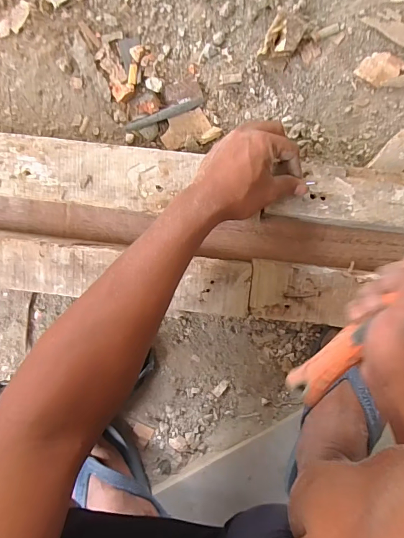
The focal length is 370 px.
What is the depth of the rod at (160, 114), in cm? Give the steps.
Opposite edges: (125, 129), (203, 99)
True span ~ 10.7 cm
Span in pixels = sqrt((203 - 125)**2 + (129 - 99)**2) = 84 px
Depth = focal length * true span / span in pixels = 370 * 10.7 / 84 = 47.1 cm
